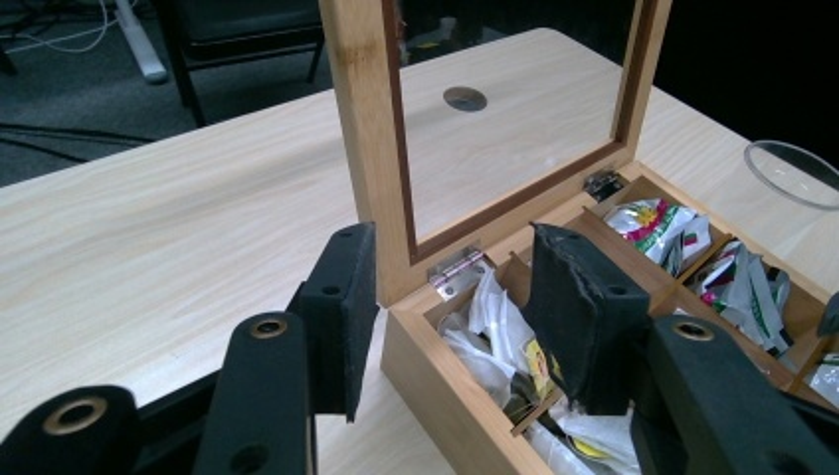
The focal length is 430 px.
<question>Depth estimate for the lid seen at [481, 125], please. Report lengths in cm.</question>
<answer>21.5 centimetres</answer>
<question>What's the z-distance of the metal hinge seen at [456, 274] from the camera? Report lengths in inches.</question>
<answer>9.2 inches</answer>
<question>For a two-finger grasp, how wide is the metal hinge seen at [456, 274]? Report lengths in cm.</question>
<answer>1.9 centimetres</answer>
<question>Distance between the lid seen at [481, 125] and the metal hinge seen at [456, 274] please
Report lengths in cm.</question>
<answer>7.9 centimetres</answer>
